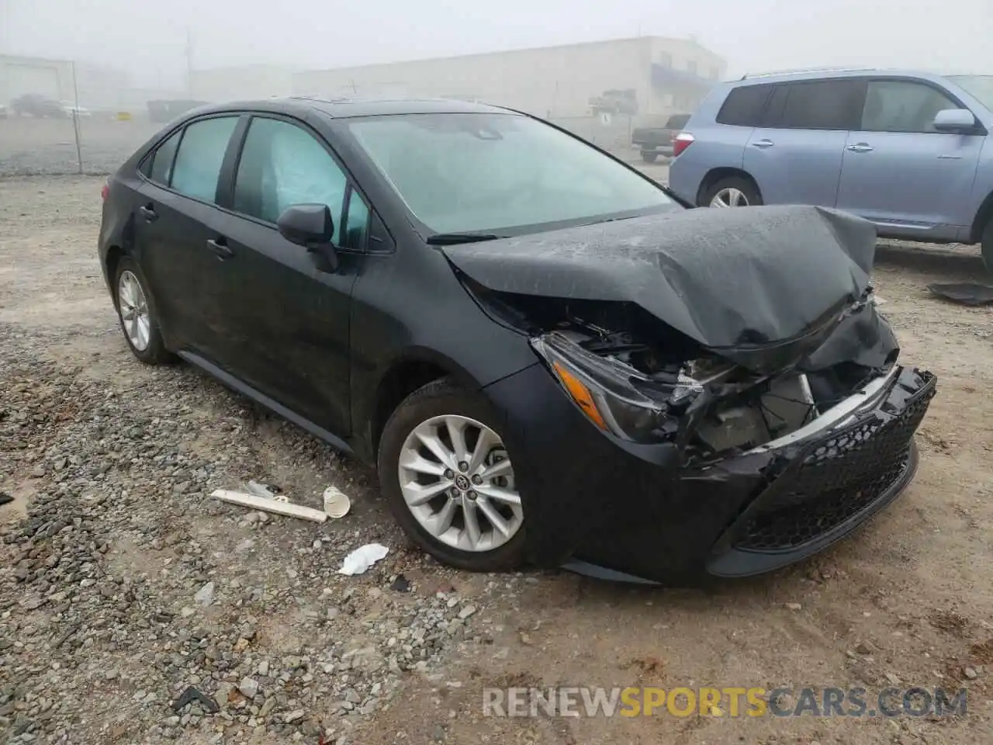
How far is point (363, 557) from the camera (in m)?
2.992
